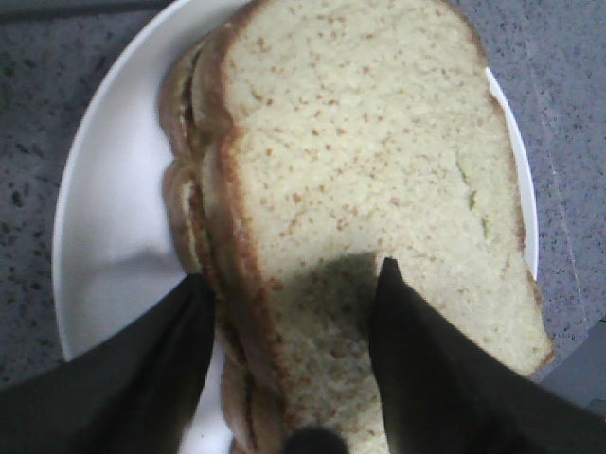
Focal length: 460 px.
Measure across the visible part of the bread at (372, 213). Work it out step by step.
Real size ≈ 11.7 cm
Opposite edges: (181, 259), (516, 179)
Size in pixels = √((516 - 181)² + (259 - 179)²) = 344 px
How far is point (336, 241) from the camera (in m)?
0.12
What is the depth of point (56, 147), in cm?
12.6
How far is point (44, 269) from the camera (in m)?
0.12
